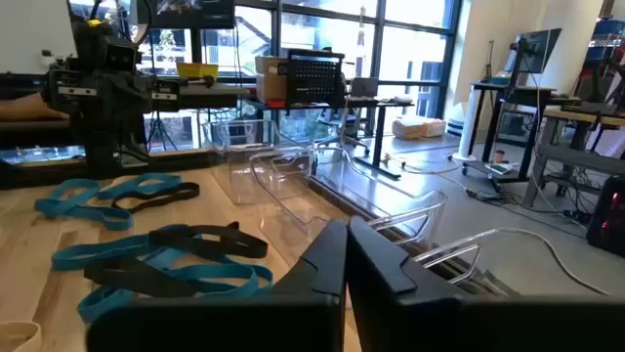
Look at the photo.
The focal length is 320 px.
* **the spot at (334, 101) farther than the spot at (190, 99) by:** 1.63 meters
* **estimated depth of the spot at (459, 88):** 5.34 meters
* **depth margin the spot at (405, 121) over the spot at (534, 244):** 2.92 meters
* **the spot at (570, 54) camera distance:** 4.95 meters
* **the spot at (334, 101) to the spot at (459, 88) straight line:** 3.60 meters
